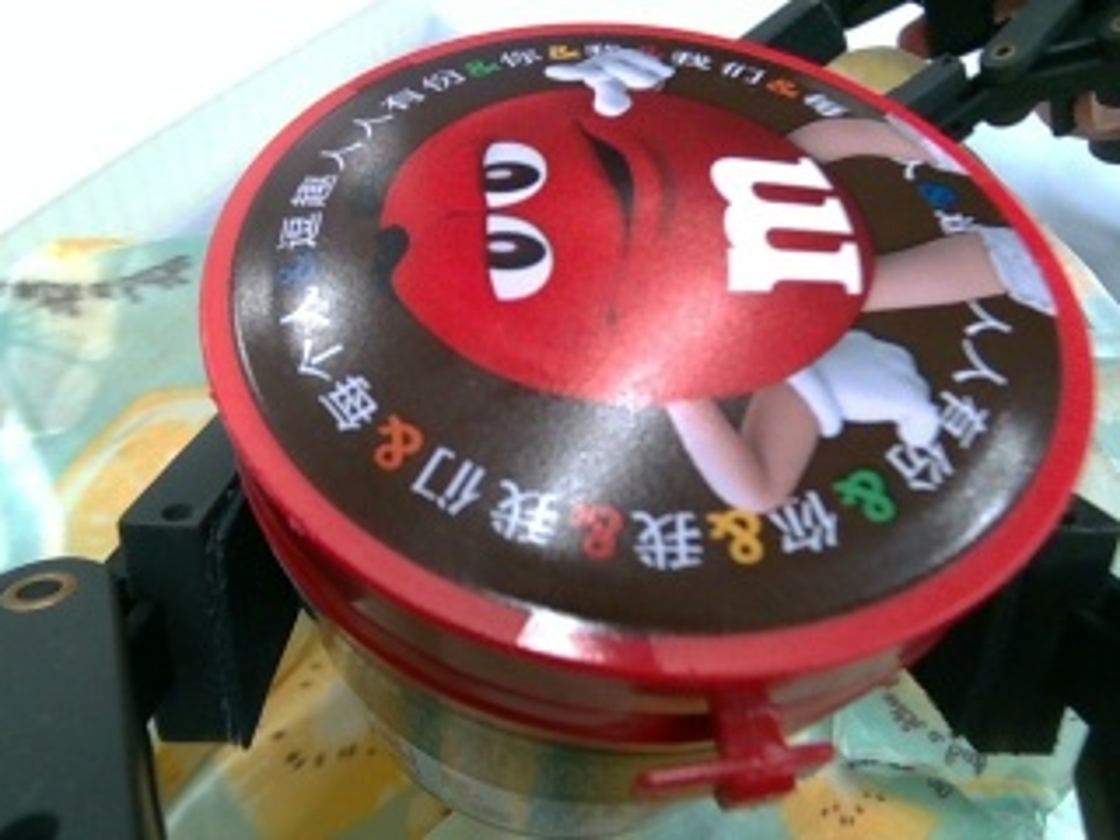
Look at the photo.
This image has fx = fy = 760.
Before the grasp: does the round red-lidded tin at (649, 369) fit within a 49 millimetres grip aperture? No
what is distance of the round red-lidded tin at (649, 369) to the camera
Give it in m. Roughly 0.060 metres.
